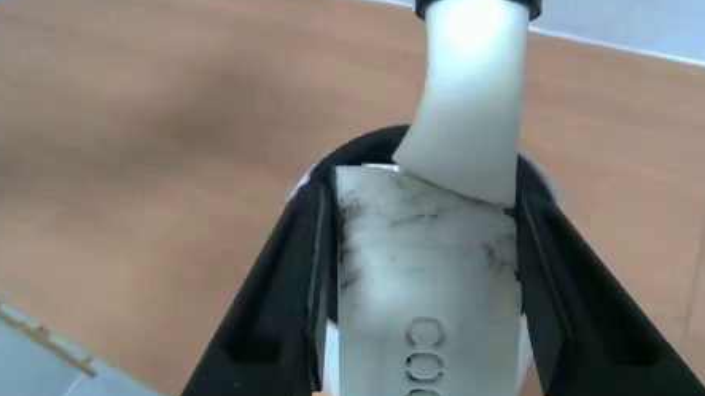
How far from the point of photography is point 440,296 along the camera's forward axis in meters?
0.12

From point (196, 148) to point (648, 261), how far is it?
515 mm

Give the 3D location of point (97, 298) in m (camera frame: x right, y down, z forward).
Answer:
(-0.253, 0.101, 0.530)

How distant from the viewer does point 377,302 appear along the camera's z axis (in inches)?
4.72

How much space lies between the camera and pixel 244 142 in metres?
0.65

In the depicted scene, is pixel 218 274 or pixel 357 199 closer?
pixel 357 199

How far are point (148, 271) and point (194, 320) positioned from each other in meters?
0.09

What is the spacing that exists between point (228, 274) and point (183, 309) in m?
0.05

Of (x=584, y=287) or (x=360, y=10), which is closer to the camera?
(x=584, y=287)

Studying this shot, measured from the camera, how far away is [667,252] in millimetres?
453

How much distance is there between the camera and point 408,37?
28.97 inches

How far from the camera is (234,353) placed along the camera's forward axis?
8.3 cm

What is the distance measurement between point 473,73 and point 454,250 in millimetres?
39

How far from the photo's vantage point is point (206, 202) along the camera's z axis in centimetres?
59.0

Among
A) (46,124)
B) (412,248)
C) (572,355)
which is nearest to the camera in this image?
(572,355)

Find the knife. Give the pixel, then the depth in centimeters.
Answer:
[425, 331], 12.0 centimeters

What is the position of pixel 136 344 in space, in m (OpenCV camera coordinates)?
(-0.199, 0.136, 0.488)

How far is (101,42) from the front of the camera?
0.86m
